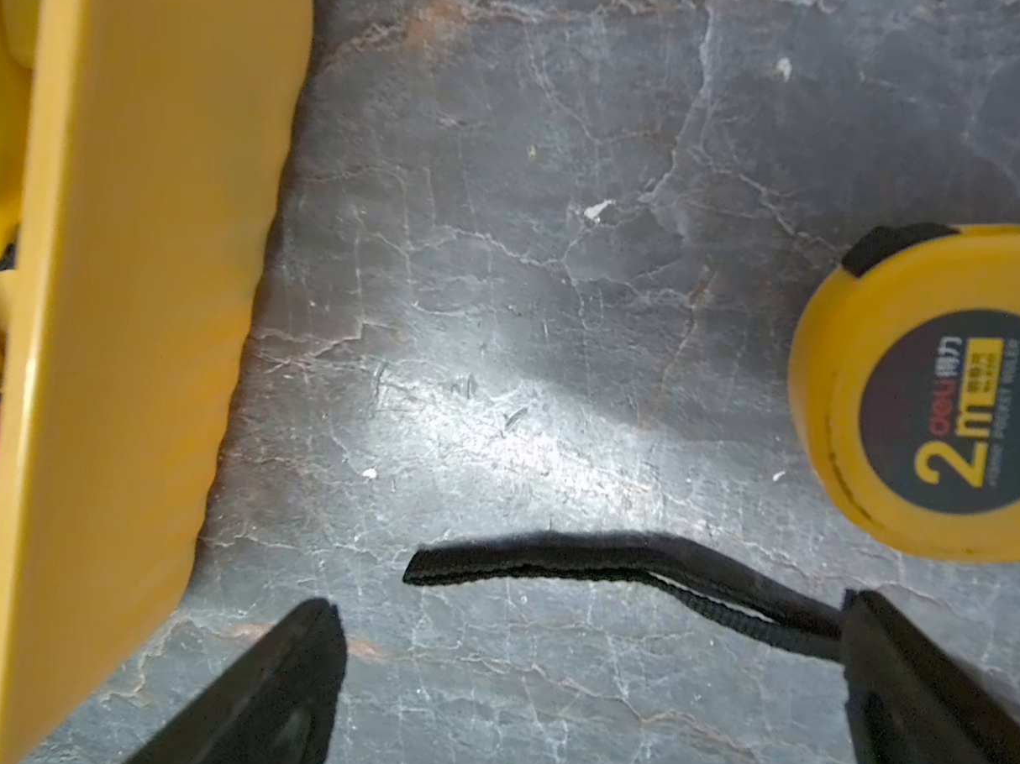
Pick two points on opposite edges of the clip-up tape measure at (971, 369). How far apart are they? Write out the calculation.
Physical span ≈ 5.7 cm
Endpoints: (958, 560), (982, 226)
Span in pixels = √((982 - 958)² + (560 - 226)²) = 335 px
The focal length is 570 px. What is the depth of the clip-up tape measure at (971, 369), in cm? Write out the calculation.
Distance = focal length · physical span / span in pixels = 570 · 5.7 / 335 = 9.7 cm
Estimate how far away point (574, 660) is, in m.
0.160
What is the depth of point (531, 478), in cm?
15.0
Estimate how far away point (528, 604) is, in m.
0.159
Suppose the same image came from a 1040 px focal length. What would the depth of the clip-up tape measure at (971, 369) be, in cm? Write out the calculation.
Distance = focal length · physical span / span in pixels = 1040 · 5.7 / 335 = 17.7 cm
